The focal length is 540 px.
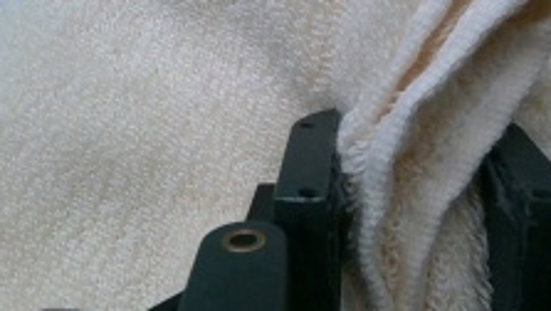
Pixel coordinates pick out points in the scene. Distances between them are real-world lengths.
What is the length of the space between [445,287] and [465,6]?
0.04 m

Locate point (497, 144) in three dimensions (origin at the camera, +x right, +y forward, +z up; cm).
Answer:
(3.7, 8.4, 0.2)

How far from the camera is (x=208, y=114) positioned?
11.2 centimetres

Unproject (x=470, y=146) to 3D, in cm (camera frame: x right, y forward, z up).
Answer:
(3.1, 8.2, 0.1)

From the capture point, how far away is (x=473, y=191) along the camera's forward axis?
0.09m

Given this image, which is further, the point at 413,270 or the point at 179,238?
the point at 179,238

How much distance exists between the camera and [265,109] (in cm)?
10.7

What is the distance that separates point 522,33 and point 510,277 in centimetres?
3.9

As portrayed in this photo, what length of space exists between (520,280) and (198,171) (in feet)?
0.21

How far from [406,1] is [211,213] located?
0.181 ft

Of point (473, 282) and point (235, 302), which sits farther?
point (473, 282)

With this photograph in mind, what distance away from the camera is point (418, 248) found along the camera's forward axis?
8.2 centimetres

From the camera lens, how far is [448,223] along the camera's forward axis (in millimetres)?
85

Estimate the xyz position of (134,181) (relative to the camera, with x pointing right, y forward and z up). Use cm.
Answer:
(-2.8, 11.5, -0.5)

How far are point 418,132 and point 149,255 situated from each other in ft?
0.19

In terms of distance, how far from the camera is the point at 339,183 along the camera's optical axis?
83 mm

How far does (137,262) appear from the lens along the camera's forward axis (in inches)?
4.39

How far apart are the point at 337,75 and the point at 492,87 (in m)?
0.03

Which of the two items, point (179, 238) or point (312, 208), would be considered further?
point (179, 238)

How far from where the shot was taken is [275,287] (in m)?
0.06

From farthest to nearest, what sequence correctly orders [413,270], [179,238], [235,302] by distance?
[179,238] > [413,270] > [235,302]

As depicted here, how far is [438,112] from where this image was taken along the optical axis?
8.3 cm

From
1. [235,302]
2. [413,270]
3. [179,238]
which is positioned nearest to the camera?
[235,302]
